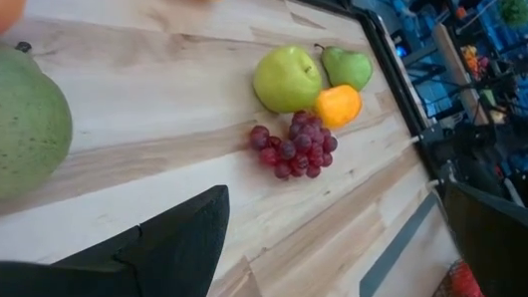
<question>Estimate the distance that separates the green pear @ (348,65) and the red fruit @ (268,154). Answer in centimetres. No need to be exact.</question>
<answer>~24 centimetres</answer>
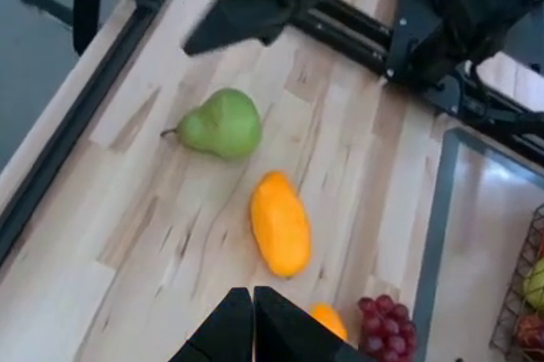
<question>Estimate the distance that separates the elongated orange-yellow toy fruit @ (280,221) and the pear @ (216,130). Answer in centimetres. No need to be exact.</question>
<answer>~12 centimetres</answer>
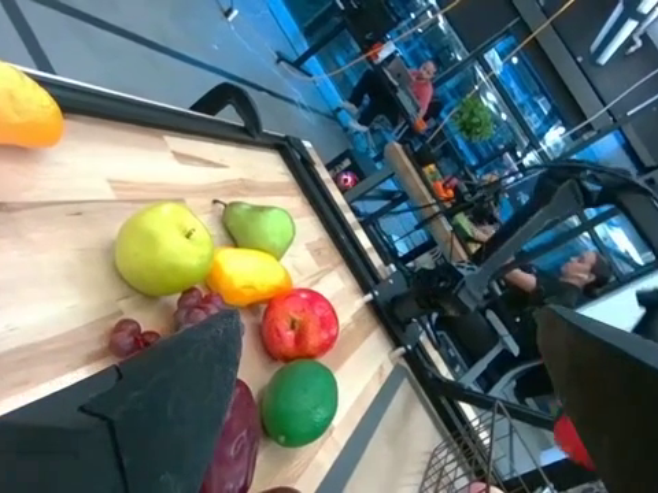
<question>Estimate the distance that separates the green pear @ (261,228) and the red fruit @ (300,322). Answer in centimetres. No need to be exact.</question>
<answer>~13 centimetres</answer>
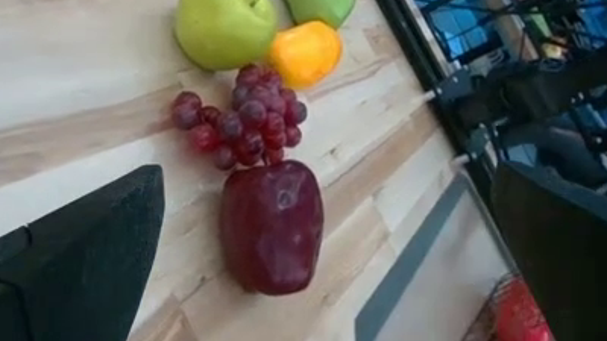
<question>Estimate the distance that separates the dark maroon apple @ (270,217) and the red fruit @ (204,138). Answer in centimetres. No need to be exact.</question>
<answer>~7 centimetres</answer>
